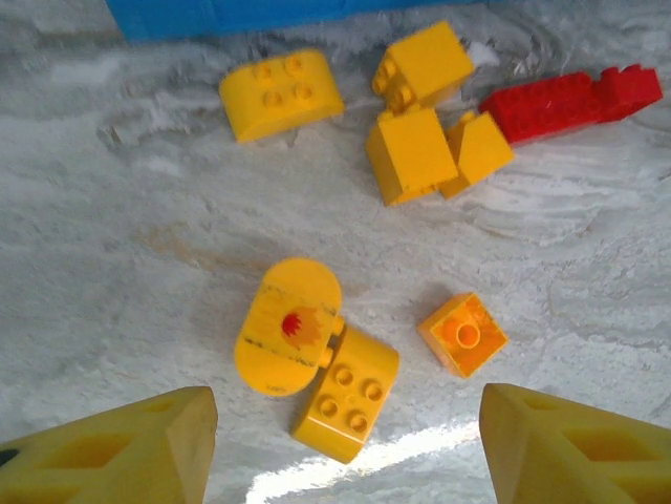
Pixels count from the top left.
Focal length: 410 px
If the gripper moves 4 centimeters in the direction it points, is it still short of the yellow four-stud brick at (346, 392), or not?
Yep.

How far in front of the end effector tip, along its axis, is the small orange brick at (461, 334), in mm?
108 millimeters.

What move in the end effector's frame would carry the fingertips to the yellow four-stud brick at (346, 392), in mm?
1 millimeter to the right / 74 millimeters down / 81 millimeters forward.

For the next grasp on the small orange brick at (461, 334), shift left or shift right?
Right.

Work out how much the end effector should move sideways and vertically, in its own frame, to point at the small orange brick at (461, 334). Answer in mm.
The in-plane displacement from the gripper axis to the small orange brick at (461, 334) amounts to 61 millimeters right and 60 millimeters down.

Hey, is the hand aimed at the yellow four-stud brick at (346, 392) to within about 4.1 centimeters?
Nope.

